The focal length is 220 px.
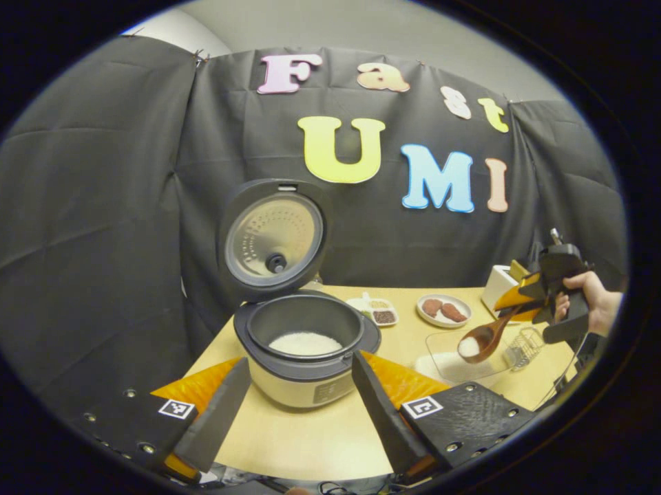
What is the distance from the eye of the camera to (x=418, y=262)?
0.955 metres

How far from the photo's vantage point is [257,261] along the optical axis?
1.424ft

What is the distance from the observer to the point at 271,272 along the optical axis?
452 mm

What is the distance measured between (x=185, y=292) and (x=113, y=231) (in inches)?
20.88

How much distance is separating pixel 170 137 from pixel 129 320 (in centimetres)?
87.0

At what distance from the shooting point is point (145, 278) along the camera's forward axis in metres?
0.598

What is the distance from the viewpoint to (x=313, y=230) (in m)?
0.484

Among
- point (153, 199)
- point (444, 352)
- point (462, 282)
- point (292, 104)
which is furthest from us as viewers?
point (462, 282)

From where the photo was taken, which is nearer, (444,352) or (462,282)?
(444,352)

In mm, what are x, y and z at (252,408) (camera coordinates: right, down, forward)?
(-136, 353, 293)

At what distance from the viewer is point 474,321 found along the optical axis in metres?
0.634

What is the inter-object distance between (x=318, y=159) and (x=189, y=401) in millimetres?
908

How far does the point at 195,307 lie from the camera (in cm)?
91.4

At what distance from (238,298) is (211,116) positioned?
3.054ft

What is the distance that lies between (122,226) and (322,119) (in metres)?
0.919

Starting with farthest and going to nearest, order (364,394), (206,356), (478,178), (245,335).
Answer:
(478,178) > (206,356) > (245,335) > (364,394)

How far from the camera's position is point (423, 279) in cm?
97.6

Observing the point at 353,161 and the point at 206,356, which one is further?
the point at 353,161

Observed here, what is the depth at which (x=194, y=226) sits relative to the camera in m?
0.824

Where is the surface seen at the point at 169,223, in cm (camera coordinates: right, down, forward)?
(-64.9, -11.8, 71.4)

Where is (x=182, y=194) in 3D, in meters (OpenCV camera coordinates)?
(-0.640, -0.278, 0.784)

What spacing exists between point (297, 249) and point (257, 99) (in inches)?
33.32

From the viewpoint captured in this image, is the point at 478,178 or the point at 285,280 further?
the point at 478,178
